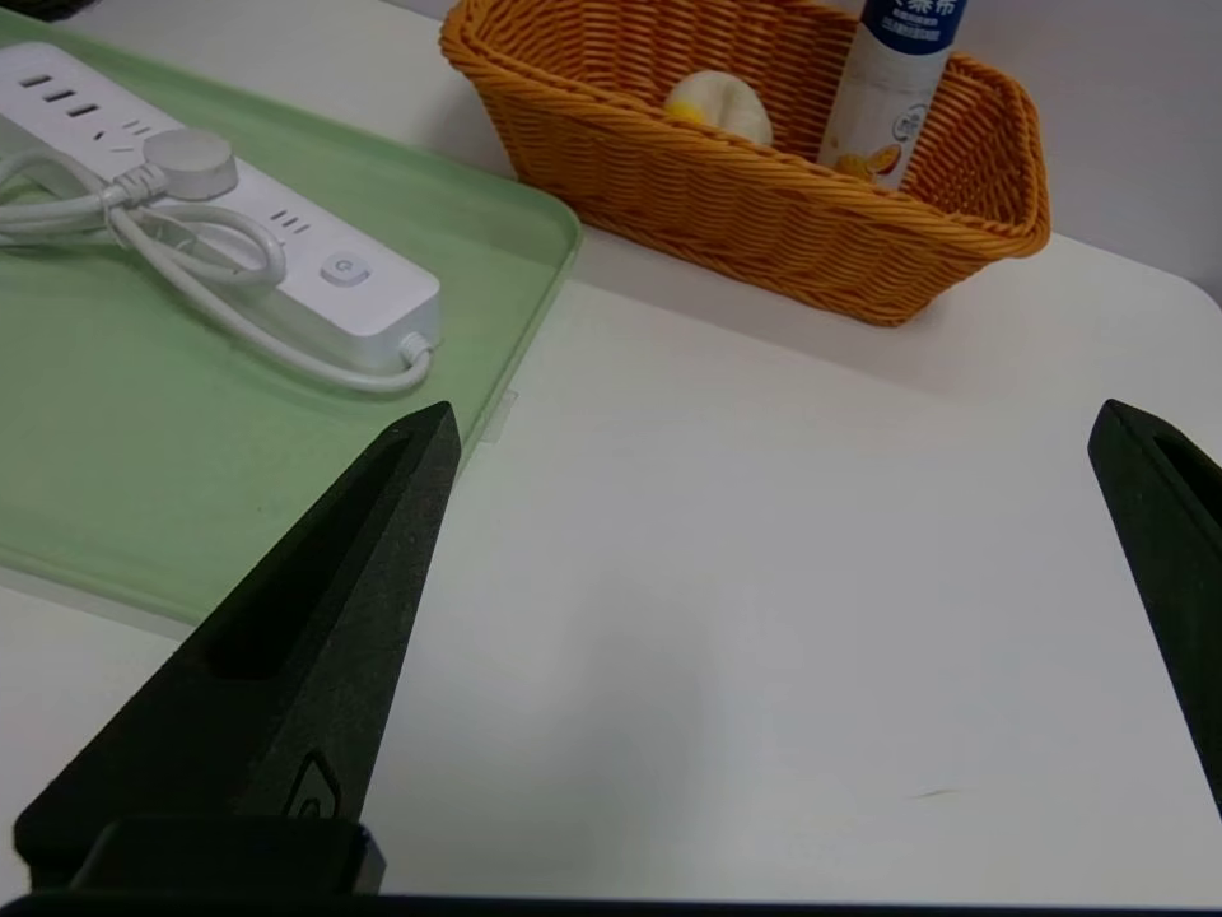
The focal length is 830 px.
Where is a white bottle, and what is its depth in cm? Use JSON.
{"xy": [872, 78], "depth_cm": 41.6}
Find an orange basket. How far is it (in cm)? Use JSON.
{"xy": [854, 246], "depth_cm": 39.6}
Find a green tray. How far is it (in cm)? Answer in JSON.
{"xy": [108, 454], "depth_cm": 28.8}
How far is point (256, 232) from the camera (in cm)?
30.8
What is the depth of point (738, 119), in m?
0.455
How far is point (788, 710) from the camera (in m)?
0.294
